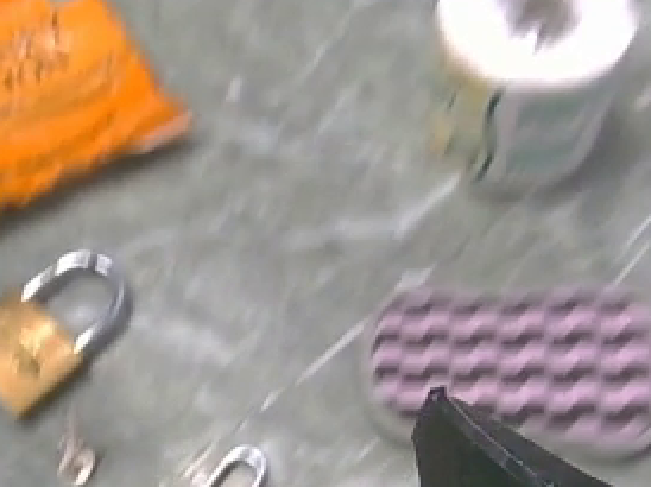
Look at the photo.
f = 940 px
Compute the norm of the vector from the surface at (514, 312) to the surface at (91, 198). Report lengths in centimetres. Roughly is fine.
26 cm
What is the distance between the camera and the surface at (200, 262), in centimetres? Roughly is fine.
55 cm
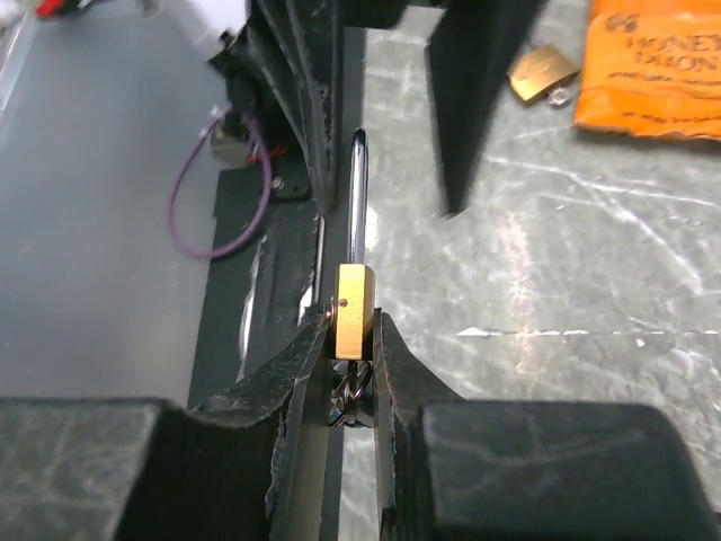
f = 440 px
Compute the norm of the vector from the surface at (498, 267) to the surface at (546, 24). Report lengths in centimetres. Roughly is fine.
31 cm
What is the distance between the camera and the surface at (535, 310), in centimetres? Roughly is fine.
40 cm
